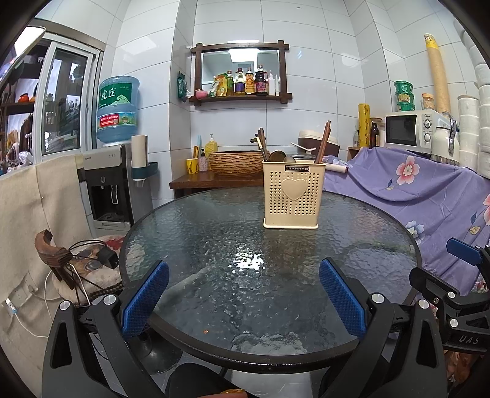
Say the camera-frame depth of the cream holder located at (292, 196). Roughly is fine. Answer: Approximately 41 centimeters
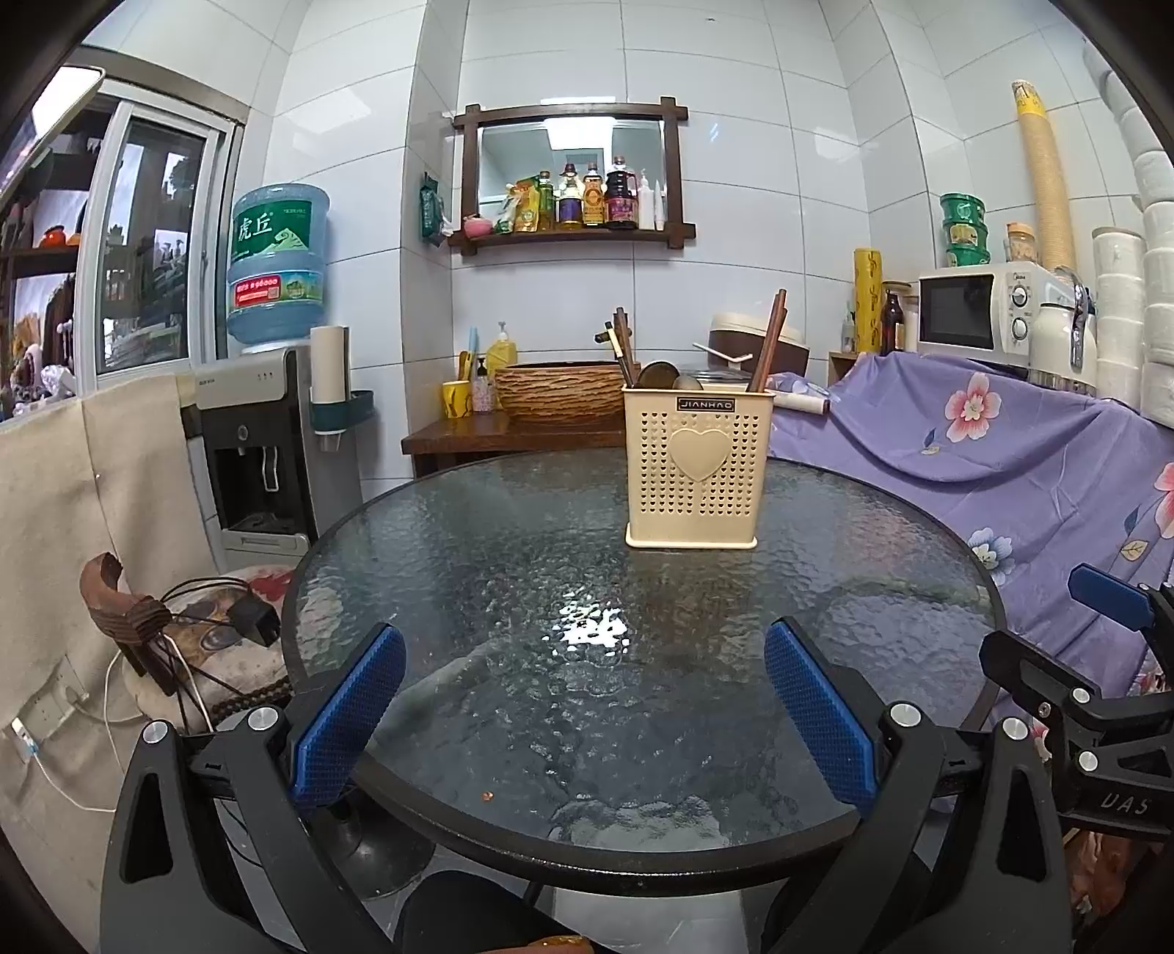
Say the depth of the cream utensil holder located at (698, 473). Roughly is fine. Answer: Approximately 41 centimeters
